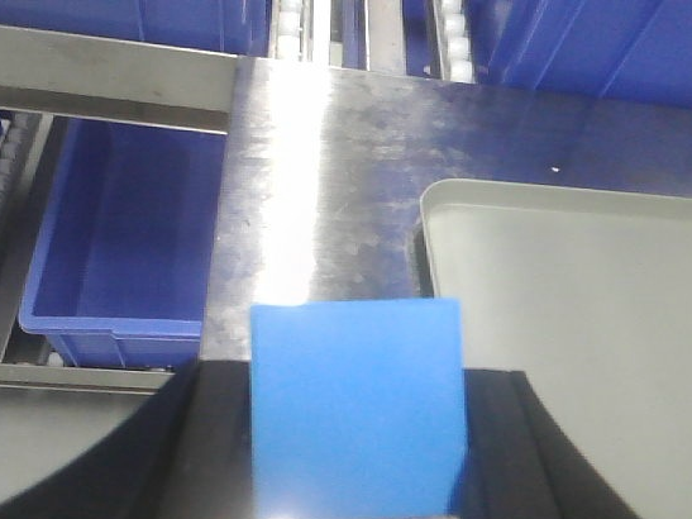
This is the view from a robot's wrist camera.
Question: In terms of the image's left and right, which way does the blue block seen at <358, 391> go to reach the large blue bin seen at <685, 53>?
A. left B. right
Answer: B

Question: To reach where the blue block seen at <358, 391> sits, must the large blue bin seen at <685, 53> move closer to the camera or farther from the camera?
A. farther B. closer
Answer: B

Question: In the image, should the large blue bin seen at <685, 53> move up or down to reach the blue block seen at <358, 391>?
A. down B. up
Answer: A

Question: Robot gripper fingers open to 0.056 meters: is the blue block seen at <358, 391> too wide to fit between them?
A. Yes B. No
Answer: B

